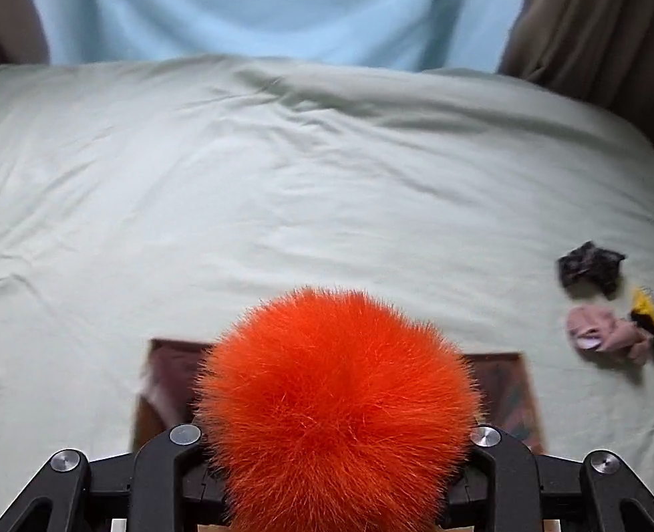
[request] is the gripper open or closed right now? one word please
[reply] open
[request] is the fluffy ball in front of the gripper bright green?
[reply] no, it's orange-red
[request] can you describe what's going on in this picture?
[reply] a black gripper is at the bottom of the view, with a fluffy orange-red ball right in front of it. behind that is a wide surface covered by a pale green sheet, with a brownish box-like thing partly hidden by the ball and a few small crumpled cloth items off to the right. there's light blue fabric and some dark brown fabric at the back.
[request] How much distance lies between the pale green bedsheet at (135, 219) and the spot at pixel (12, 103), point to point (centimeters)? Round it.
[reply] ~55 cm
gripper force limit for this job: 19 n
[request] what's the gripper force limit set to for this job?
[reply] the gripper force limit is 19 n.
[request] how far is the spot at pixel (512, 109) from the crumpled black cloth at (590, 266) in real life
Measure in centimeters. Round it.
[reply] The distance is about 36 cm.
